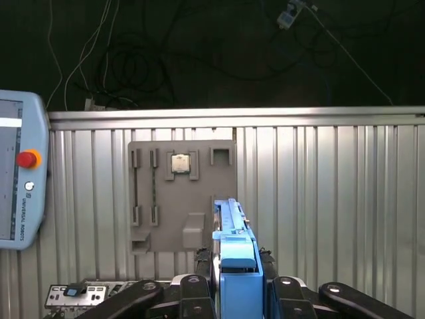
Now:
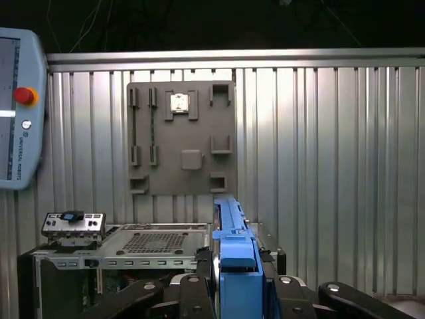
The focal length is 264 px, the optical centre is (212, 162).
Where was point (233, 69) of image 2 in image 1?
[233, 127]
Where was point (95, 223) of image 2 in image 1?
[98, 297]
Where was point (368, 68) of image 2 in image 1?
[367, 126]
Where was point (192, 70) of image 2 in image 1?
[193, 128]
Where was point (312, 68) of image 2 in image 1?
[312, 126]
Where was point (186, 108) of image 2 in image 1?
[187, 169]
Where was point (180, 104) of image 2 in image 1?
[181, 165]
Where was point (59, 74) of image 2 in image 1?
[61, 132]
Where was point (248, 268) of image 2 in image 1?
moved
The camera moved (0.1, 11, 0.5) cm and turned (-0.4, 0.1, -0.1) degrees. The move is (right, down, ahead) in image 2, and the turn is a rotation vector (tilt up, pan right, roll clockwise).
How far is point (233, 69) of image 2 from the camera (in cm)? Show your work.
Same point in image 1: (233, 127)
Lens distortion: small
Without the rotation = (233, 127) rotated by (0.4, -0.1, 0.1) degrees = (233, 125)
Disparity in y = 125 - 69 = 56 px
Pixels from centre = 125 - 162 = -37 px
Depth = (focal length × move down - pixels from centre × move ahead) / disparity = (264 × 11 - (-37) × 0.5) / 56 = (2904 - (-18.5)) / 56 = 2922.5 / 56 = 52.2 cm
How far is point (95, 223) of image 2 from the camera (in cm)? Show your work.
Same point in image 1: (98, 297)
Lens distortion: small
Without the rotation = (98, 297) rotated by (0.4, -0.1, 0.1) degrees = (98, 295)
Disparity in y = 295 - 223 = 72 px
Pixels from centre = 295 - 162 = 133 px
Depth = (focal length × move down - pixels from centre × move ahead) / disparity = (264 × 11 - 133 × 0.5) / 72 = (2904 - 66.5) / 72 = 2837.5 / 72 = 39.4 cm
